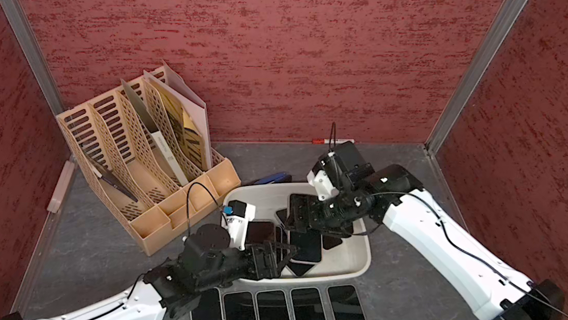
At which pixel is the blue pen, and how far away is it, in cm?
(281, 176), 112.6 cm
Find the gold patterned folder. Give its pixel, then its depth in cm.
(191, 126), 92.8 cm
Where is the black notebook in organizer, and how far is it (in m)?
(108, 175), 1.125 m
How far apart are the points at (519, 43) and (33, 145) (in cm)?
127.1
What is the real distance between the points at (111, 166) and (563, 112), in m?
1.112
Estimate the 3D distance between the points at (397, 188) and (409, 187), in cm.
1.8
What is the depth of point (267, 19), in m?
0.937
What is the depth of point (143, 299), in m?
0.552
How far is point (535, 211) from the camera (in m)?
0.851
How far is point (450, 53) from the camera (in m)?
1.020
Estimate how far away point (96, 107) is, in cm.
96.8
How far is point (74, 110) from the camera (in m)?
0.932
